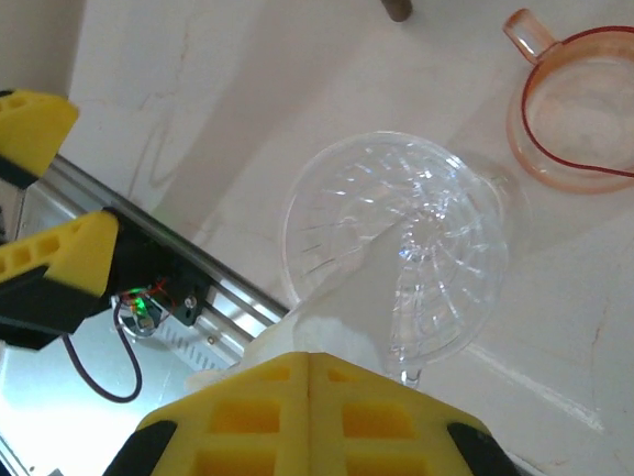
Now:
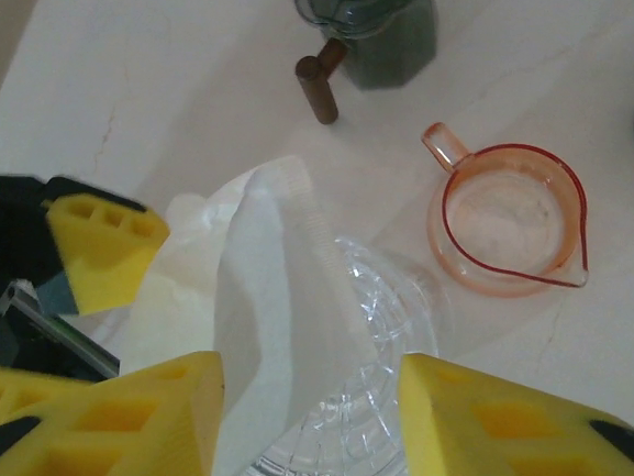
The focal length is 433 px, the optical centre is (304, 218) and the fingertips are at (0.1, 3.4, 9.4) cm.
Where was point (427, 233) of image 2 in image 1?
[507, 131]
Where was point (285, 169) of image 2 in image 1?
[359, 73]
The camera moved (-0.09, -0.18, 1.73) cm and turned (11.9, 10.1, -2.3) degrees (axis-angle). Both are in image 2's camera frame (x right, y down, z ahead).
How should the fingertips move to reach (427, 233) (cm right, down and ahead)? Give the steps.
Match in image 1: (507, 131)
Lens distortion: small
Corrected for the turn = (507, 131) rotated by (-11.9, -10.1, 2.3) degrees = (419, 231)
Parallax in x = 419 - 427 = -8 px, too small to triangulate
Depth ~ 33.9 cm
Right of the camera = (x - centre x) * depth / focal length = (427 - 304) * 33.9 / 433 = 9.6 cm
Down from the camera = (y - centre y) * depth / focal length = (233 - 218) * 33.9 / 433 = 1.2 cm
Offset = (right, down, depth) - fingertips = (9.6, 1.2, 33.9) - (0.1, 3.4, 9.4) = (9.5, -2.2, 24.5) cm
Would the fingertips close on that exact spot? no
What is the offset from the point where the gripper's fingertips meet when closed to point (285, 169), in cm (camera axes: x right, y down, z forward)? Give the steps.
Match in image 1: (359, 73)
Lens distortion: small
Corrected for the turn = (359, 73) rotated by (-11.9, -10.1, 2.3) degrees = (285, 169)
Parallax in x = 285 - 285 = 0 px, too small to triangulate
Depth ~ 15.3 cm
Right of the camera = (x - centre x) * depth / focal length = (285 - 304) * 15.3 / 433 = -0.7 cm
Down from the camera = (y - centre y) * depth / focal length = (169 - 218) * 15.3 / 433 = -1.7 cm
Offset = (right, down, depth) - fingertips = (-0.7, -1.7, 15.3) - (0.1, 3.4, 9.4) = (-0.8, -5.1, 5.9) cm
Would the fingertips close on that exact spot? no
